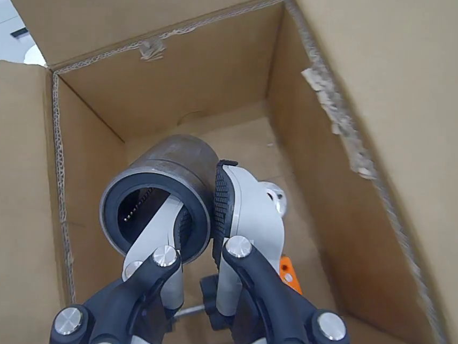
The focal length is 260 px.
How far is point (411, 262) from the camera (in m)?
0.156
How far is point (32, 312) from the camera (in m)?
0.170
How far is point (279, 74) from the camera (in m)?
0.288
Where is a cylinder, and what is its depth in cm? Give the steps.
Location: (178, 165)
Opposite edges: (104, 191), (212, 202)
Span in the image = √((212 - 104)² + (202 - 191)²) = 109 px
True span ≈ 4.9 cm
Distance from the camera = focal length × true span / span in the image = 260 × 4.9 / 109 = 11.7 cm
